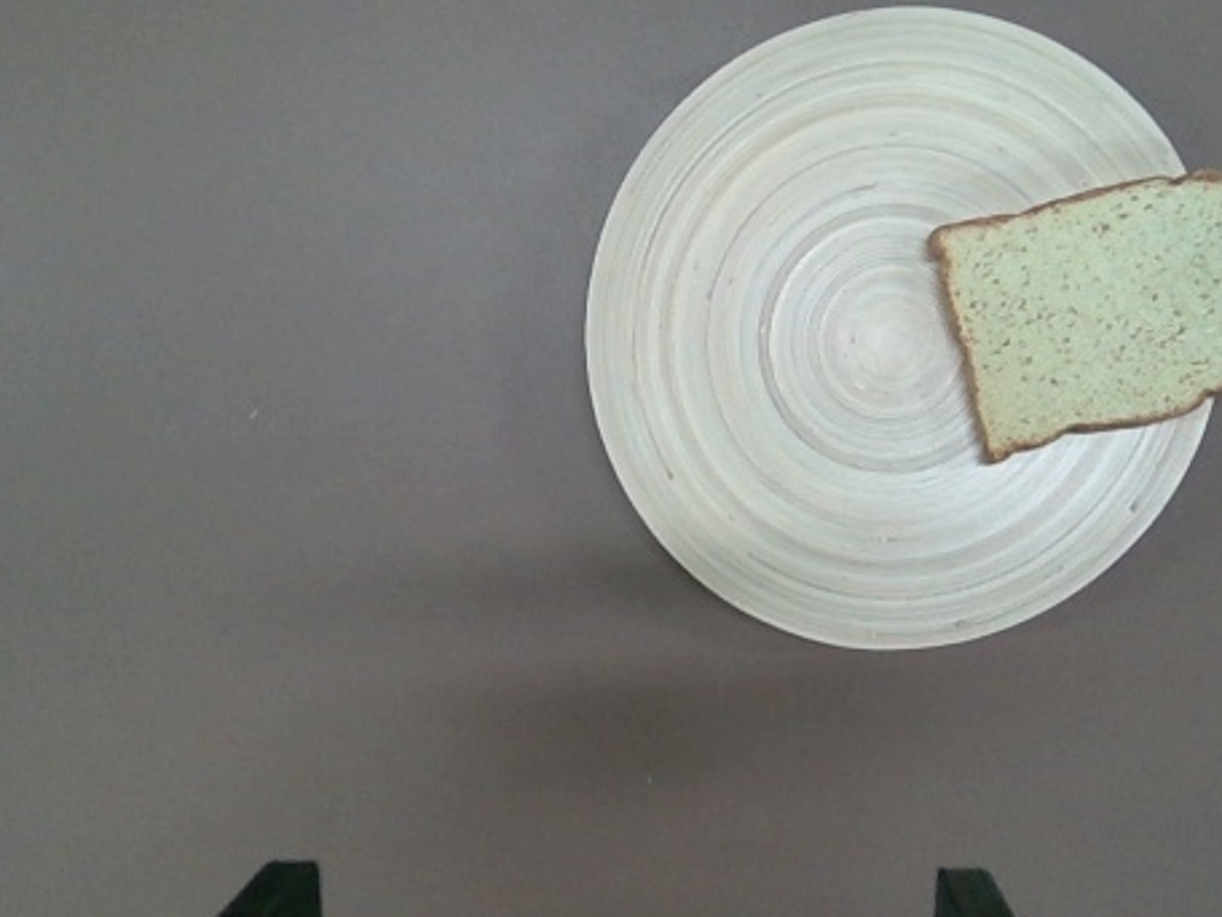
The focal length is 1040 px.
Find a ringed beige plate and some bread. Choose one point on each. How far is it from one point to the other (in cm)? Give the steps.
Ringed beige plate: pixel (778, 382), depth ≈ 51.5 cm
Bread: pixel (1110, 307), depth ≈ 47.7 cm
Difference across the image ≈ 15.4 cm
Depth difference = 51.5 − 47.7 = 3.8 cm
Total distance = √(difference across the image² + depth difference²) = √(15.4² + 3.8²) = 15.9 cm
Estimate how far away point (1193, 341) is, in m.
0.470
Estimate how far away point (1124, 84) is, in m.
0.510
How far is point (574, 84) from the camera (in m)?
0.507
